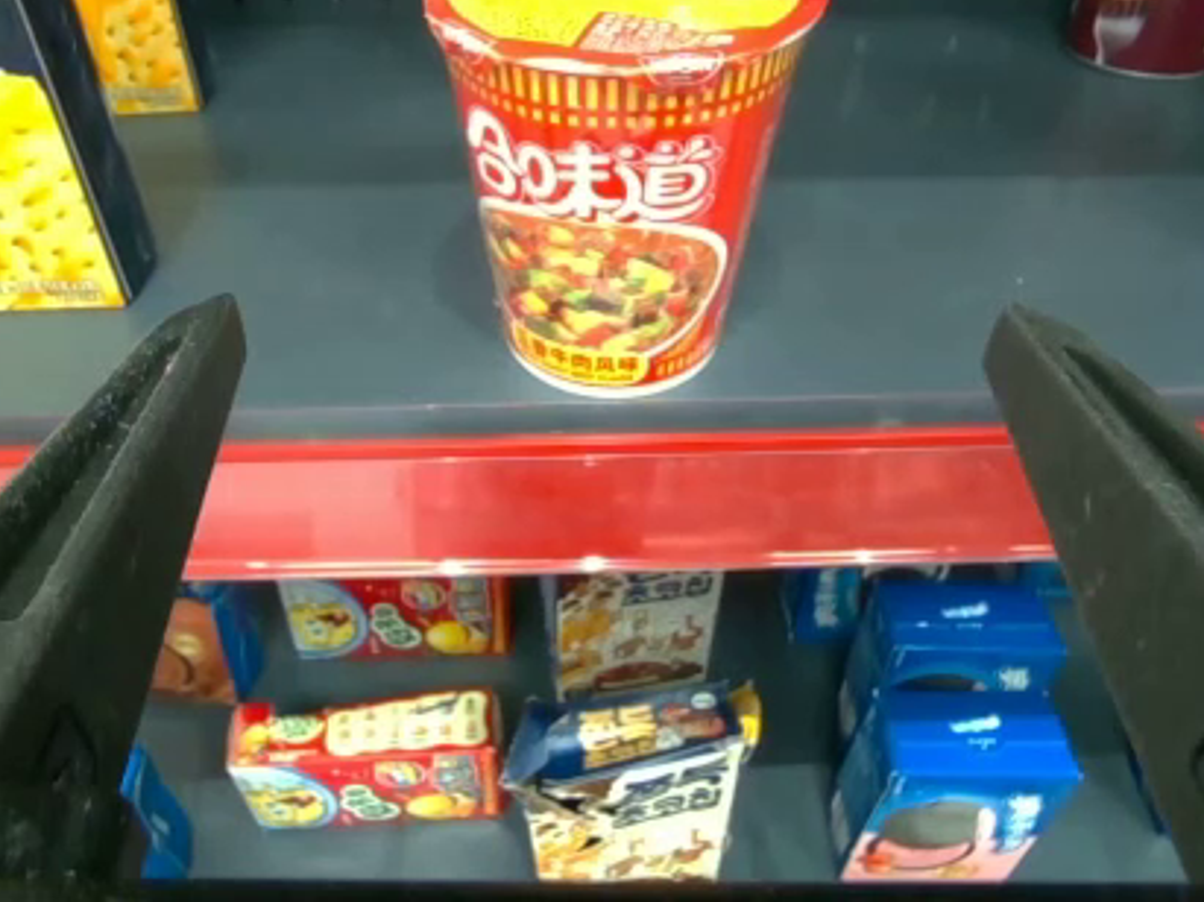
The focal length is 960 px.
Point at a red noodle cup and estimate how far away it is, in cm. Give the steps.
Position in the image: (619, 27)
Opposite edges: (457, 100), (753, 196)
Size in the image = √((753 - 457)² + (196 - 100)²) = 311 px
Real size ≈ 7.0 cm
Distance from the camera = focal length × real size / size in the image = 960 × 7.0 / 311 = 21.6 cm
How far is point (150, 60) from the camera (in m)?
0.367
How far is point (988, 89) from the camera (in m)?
0.391
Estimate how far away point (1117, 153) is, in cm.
35.0
